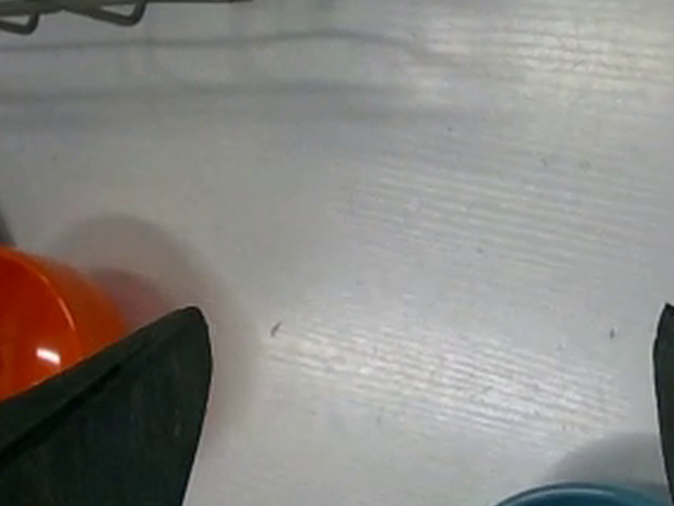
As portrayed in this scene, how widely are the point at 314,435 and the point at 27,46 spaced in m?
0.244

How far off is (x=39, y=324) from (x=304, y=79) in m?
0.167

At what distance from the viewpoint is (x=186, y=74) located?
16.96 inches

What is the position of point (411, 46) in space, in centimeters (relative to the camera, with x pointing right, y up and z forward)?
(3.0, 8.3, 37.2)

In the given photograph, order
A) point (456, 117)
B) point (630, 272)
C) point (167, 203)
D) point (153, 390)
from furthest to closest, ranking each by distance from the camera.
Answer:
point (167, 203), point (456, 117), point (630, 272), point (153, 390)

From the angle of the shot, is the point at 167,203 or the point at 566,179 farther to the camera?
the point at 167,203

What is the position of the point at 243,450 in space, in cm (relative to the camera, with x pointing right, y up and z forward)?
(-4.0, -8.6, 42.0)

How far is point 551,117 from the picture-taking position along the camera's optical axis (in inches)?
13.50

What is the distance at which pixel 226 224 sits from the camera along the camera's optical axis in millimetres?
422

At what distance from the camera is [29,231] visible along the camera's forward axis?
0.484m

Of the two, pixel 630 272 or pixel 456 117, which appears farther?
pixel 456 117

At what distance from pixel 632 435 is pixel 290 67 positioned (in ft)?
0.676

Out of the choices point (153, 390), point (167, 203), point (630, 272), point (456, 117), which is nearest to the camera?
point (153, 390)

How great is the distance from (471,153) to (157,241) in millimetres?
160

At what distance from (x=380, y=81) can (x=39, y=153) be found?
19.2cm

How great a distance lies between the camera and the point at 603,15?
0.331 m

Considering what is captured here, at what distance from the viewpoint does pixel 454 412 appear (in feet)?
1.204

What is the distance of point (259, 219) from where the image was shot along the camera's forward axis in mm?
412

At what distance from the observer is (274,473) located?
41.2 centimetres

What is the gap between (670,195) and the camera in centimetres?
32.1

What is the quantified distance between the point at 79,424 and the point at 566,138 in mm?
268

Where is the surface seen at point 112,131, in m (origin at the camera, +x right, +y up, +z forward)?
(-0.104, 0.057, 0.454)
